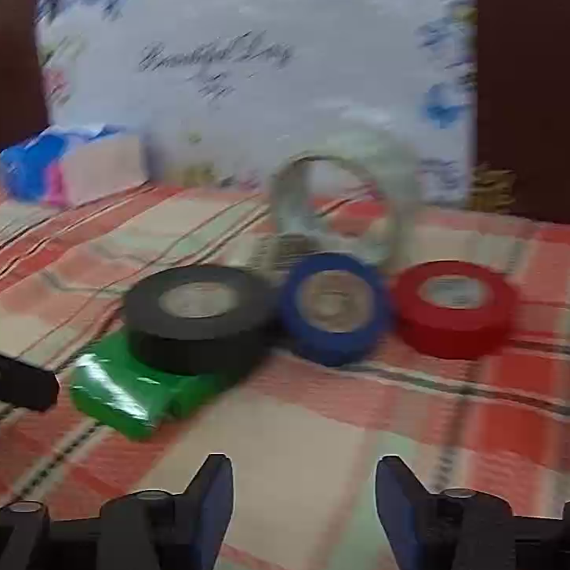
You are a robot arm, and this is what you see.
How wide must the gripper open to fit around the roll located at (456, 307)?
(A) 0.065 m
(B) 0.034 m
A
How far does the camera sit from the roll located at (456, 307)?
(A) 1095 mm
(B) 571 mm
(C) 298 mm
C
